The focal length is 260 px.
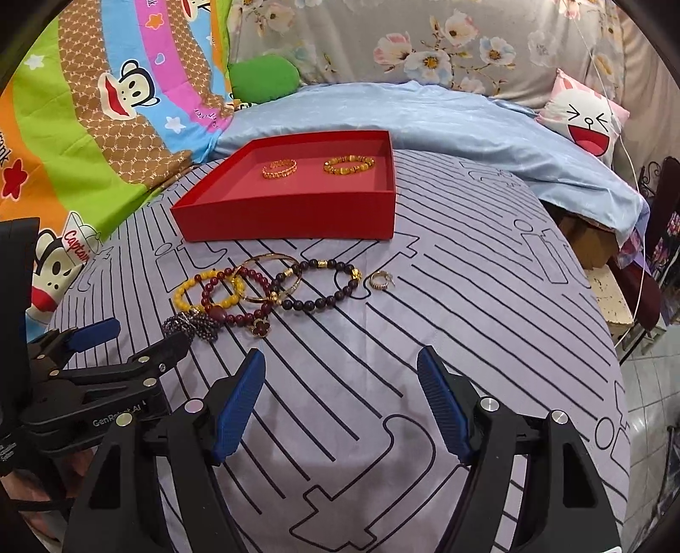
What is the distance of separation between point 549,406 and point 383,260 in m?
0.18

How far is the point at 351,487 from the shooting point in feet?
0.37

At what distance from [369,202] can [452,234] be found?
0.10 meters

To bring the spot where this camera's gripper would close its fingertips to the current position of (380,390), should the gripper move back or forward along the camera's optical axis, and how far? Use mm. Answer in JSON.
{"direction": "forward", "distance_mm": 22}

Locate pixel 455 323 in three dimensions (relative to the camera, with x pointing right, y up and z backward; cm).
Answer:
(8.2, -2.7, -17.7)

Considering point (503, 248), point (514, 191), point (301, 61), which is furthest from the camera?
point (301, 61)

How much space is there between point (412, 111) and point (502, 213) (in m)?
0.47

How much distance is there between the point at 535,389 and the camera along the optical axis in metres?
0.13

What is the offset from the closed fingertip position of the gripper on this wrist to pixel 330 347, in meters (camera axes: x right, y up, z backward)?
(-0.009, -0.005, -0.046)

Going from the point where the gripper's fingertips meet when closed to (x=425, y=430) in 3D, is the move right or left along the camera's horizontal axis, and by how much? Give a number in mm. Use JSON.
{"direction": "right", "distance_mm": 47}

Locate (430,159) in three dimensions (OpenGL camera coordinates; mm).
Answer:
(150, 214, -390)

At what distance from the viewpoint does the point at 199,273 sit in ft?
0.78

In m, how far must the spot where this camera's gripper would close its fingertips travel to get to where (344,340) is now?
0.05

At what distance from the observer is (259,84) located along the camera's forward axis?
2.770 ft

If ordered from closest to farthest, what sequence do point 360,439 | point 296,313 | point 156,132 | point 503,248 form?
point 360,439 < point 296,313 < point 503,248 < point 156,132

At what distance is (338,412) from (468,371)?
0.09 meters

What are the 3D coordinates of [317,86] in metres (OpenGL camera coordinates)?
(-0.112, 0.928, -0.965)

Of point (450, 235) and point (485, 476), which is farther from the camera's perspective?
point (450, 235)

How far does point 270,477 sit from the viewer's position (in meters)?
0.12

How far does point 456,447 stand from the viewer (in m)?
0.07

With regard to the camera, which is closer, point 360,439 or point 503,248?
point 360,439

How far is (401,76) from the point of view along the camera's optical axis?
0.91 meters

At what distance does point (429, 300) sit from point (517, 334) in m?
0.07

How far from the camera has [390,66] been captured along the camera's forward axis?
0.88m

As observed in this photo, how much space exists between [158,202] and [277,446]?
470 millimetres

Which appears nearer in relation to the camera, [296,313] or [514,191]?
[296,313]

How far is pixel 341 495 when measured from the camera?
108mm
